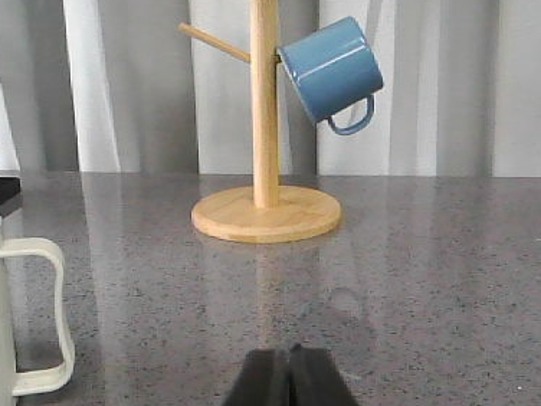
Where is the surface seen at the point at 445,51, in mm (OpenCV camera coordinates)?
(172, -149, 703)

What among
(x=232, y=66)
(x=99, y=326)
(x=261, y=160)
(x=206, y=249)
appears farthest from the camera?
(x=232, y=66)

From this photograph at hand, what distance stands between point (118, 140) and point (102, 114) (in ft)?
0.106

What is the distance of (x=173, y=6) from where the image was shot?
2.434 ft

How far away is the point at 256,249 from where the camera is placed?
54.7cm

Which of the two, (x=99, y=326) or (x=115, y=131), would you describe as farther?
(x=115, y=131)

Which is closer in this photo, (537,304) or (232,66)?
(537,304)

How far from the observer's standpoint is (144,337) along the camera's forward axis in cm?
41.2

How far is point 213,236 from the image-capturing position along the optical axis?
1.894 feet

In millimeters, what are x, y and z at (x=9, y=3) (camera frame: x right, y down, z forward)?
(-281, -214, 783)

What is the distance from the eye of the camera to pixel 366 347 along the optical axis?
1.295ft

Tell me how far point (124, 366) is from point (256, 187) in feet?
0.868

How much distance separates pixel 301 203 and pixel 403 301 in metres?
0.189

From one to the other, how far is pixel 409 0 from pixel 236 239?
30.1 centimetres

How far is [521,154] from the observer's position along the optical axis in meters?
0.728

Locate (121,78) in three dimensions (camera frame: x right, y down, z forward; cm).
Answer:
(-16.0, -13.3, 77.1)

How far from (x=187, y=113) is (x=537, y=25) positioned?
36.7cm

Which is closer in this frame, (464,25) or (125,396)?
(125,396)

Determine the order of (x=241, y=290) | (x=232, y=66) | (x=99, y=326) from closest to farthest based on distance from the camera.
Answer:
(x=99, y=326), (x=241, y=290), (x=232, y=66)

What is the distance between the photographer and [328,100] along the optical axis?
22.48 inches

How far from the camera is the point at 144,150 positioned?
0.799m

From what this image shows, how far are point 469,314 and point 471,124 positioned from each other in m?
0.346

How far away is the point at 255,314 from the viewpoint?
1.442 feet
